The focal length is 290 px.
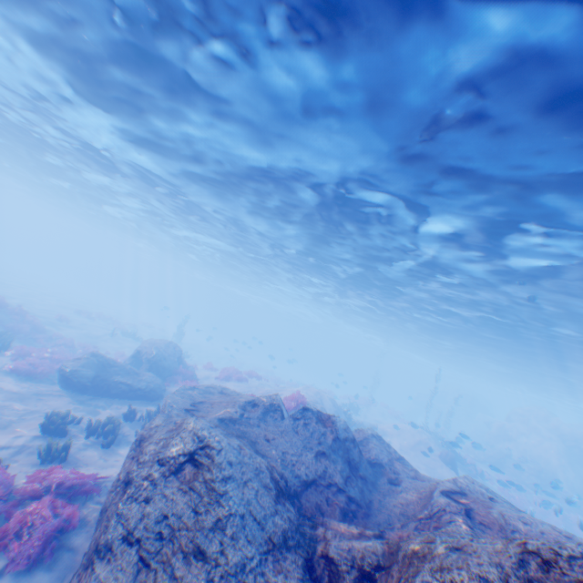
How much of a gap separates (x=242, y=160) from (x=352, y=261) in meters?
10.6

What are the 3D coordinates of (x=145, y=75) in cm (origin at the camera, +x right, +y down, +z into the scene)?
(-528, -781, 1052)

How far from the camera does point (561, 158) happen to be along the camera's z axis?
7531 mm

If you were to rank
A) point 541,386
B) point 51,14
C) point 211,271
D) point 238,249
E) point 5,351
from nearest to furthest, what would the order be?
1. point 51,14
2. point 5,351
3. point 238,249
4. point 541,386
5. point 211,271

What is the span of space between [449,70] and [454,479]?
971 centimetres

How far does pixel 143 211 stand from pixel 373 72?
29058 mm

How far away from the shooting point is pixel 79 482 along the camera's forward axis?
722 cm

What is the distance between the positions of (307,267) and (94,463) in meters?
20.4

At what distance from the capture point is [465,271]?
15648 millimetres

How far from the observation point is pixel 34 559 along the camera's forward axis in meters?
5.42

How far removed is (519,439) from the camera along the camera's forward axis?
31000mm

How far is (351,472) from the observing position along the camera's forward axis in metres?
7.91

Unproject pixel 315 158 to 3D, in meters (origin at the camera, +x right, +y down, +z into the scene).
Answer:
(0.94, -5.17, 11.37)

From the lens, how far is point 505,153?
26.3ft

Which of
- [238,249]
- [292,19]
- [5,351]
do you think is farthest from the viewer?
[238,249]

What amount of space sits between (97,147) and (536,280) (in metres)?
25.8

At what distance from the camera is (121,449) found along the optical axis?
10.9 metres

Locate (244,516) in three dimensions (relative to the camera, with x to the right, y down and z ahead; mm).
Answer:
(-766, 3683, 4762)

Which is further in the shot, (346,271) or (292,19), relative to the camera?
(346,271)

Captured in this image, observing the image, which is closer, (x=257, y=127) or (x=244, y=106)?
(x=244, y=106)

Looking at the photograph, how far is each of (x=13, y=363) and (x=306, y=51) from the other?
1924cm

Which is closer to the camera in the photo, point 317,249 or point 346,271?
point 317,249

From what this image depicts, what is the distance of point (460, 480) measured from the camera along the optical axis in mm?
7246
